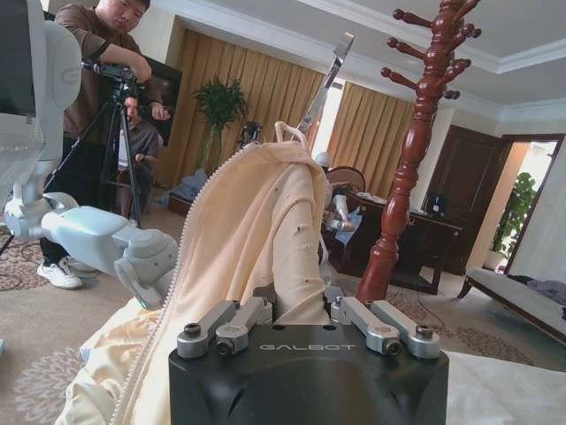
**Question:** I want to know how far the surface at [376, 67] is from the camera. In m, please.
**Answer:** 4.52

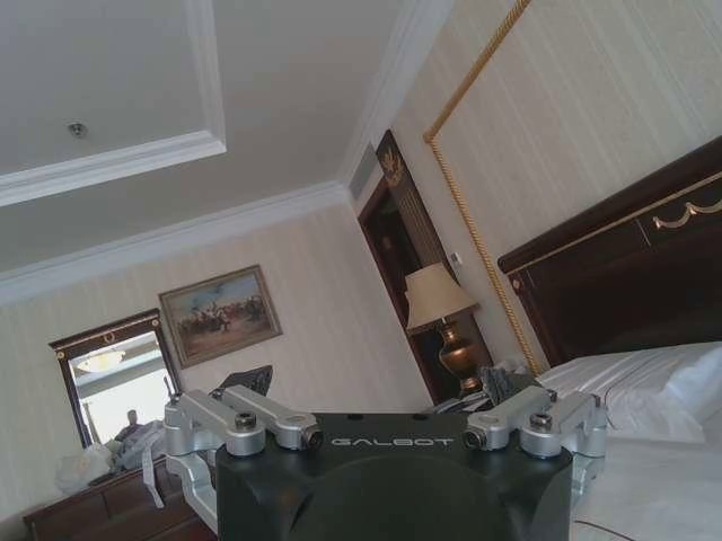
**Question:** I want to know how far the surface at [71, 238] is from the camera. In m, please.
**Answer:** 3.12

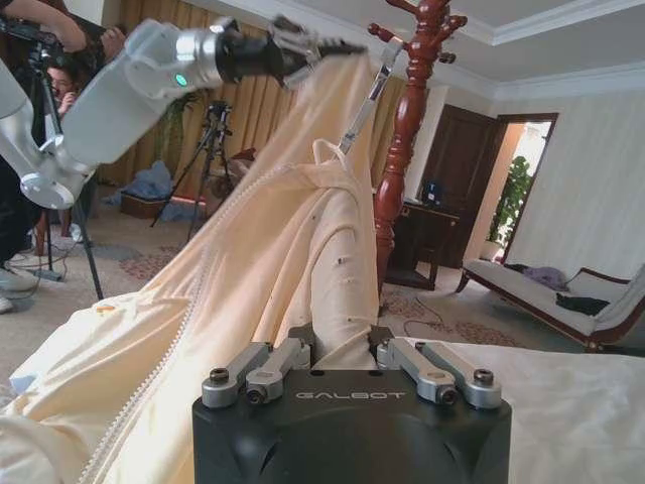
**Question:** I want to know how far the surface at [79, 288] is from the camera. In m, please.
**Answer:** 2.14

